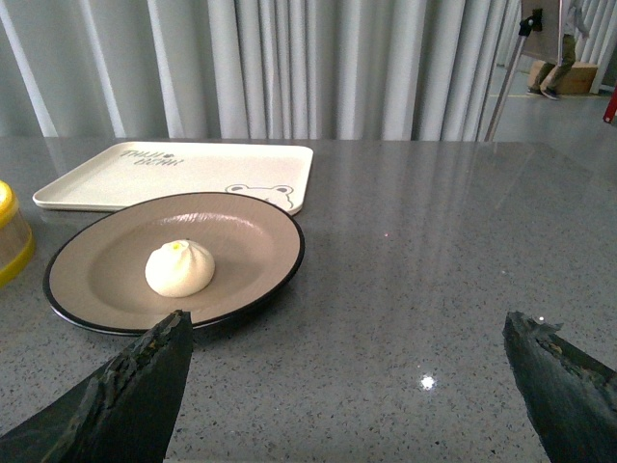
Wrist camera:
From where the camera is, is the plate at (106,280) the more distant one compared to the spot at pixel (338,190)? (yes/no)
no

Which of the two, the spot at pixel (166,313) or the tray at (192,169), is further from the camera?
The tray at (192,169) is deeper.

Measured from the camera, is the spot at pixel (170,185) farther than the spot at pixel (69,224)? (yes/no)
yes

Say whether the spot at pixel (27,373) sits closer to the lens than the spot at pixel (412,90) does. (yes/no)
yes

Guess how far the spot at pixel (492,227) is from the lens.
Roughly 479 millimetres from the viewpoint.

